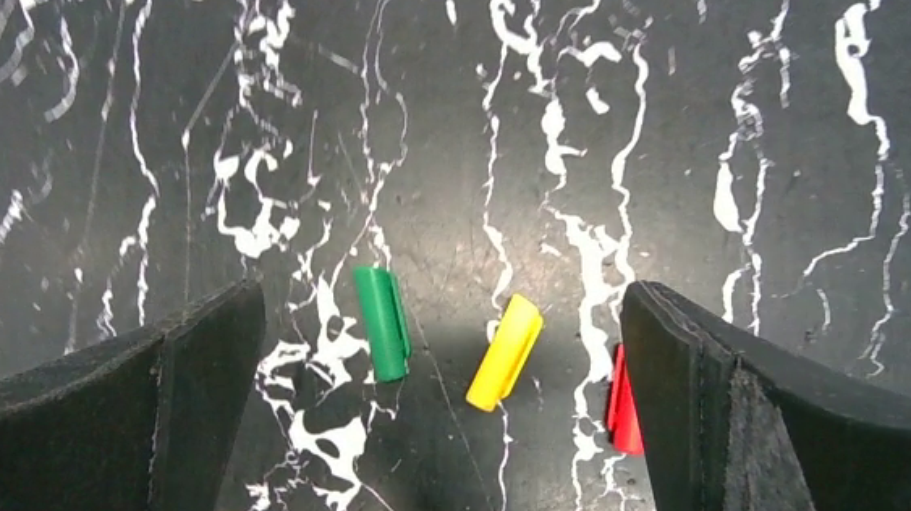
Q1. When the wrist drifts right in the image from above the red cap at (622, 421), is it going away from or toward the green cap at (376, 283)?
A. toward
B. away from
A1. B.

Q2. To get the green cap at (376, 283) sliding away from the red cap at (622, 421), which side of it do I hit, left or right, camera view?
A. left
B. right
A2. B.

